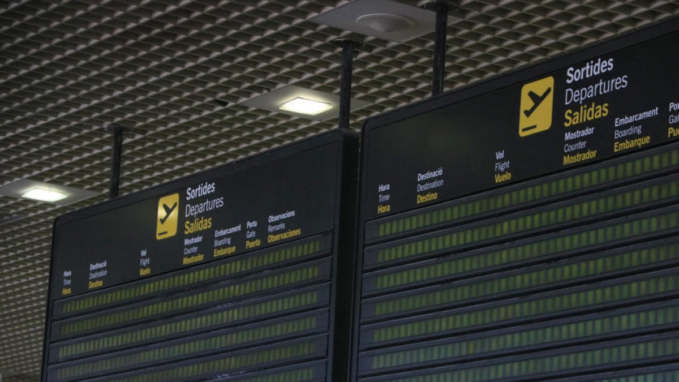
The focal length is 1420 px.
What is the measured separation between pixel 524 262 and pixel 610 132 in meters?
0.67

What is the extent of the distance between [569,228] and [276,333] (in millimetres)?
2071

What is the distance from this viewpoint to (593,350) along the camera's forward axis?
5660 millimetres

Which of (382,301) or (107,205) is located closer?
(382,301)

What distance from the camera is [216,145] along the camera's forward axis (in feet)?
32.7

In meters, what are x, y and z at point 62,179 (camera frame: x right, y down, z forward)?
(-2.11, -0.09, 10.83)

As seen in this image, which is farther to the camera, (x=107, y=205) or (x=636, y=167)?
(x=107, y=205)

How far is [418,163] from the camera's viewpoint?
6.66m

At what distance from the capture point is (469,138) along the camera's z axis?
21.0ft

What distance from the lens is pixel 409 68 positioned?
8.31m

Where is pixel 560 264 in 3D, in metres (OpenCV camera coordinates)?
(0.91, 0.30, 5.88)

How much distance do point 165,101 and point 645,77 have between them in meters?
4.14

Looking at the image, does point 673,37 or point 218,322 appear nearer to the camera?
point 673,37

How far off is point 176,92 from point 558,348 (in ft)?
12.8

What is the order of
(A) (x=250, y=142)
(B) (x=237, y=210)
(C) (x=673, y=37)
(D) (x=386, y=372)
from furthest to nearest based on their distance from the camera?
(A) (x=250, y=142) > (B) (x=237, y=210) > (D) (x=386, y=372) > (C) (x=673, y=37)

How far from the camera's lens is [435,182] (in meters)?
6.53

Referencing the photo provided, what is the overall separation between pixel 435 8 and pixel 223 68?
65.1 inches

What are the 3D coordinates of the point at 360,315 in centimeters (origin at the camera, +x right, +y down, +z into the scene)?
(10, 60, 684)

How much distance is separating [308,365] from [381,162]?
109 cm

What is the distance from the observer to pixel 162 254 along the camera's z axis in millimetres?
8320

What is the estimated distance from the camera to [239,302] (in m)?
7.71

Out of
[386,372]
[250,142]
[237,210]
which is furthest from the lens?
[250,142]

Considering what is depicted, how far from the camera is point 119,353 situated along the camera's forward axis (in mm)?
8555
